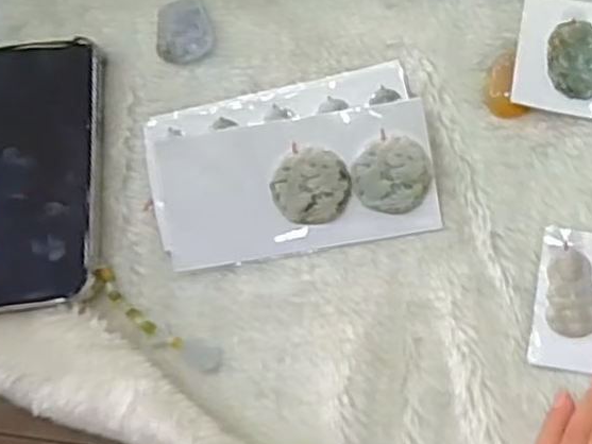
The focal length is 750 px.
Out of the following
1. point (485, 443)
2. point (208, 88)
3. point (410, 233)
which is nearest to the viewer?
point (485, 443)

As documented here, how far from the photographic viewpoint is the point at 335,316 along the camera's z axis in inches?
17.20

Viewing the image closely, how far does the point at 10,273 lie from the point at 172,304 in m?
0.09

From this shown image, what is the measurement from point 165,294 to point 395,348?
13.7 centimetres

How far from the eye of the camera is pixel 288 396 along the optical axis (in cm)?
43.9

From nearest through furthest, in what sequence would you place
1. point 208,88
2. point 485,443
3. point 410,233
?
point 485,443 < point 410,233 < point 208,88

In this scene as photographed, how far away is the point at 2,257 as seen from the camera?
48.4 cm

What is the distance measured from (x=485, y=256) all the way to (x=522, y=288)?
0.03 metres

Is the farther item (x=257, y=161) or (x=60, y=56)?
(x=60, y=56)

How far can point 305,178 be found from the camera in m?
0.44

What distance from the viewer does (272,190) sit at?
44.8 centimetres

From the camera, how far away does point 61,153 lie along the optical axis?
1.609 feet

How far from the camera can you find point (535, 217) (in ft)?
1.38

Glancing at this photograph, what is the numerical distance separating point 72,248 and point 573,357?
29.1cm

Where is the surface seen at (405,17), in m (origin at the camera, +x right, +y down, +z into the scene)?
(0.068, -0.128, 0.461)

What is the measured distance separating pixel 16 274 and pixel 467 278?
25.3cm

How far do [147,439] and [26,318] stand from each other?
0.10m

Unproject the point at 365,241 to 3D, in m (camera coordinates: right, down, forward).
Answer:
(0.041, 0.011, 0.443)

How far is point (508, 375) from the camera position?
40.7 centimetres

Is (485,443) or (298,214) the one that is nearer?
(485,443)

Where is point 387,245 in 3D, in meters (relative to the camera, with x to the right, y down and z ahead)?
(0.053, 0.014, 0.439)

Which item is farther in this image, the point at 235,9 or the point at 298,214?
the point at 235,9

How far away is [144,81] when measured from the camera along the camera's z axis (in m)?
0.50
